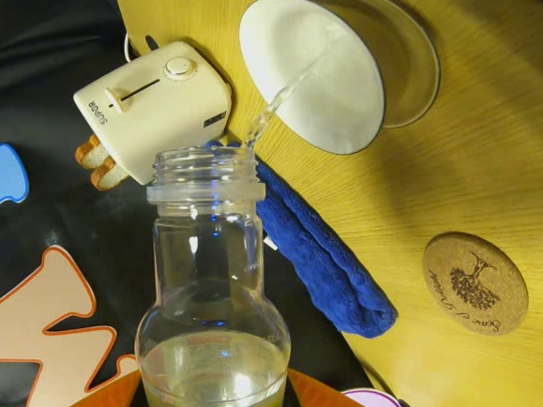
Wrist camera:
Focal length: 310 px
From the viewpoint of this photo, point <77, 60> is 0.416 m away.
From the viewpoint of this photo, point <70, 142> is 0.441 m away.
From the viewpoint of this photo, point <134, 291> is 0.424 m away.
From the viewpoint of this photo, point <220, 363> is 0.081 m away.
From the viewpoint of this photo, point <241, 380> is 0.081 m away.
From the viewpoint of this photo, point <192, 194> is 0.085 m away.
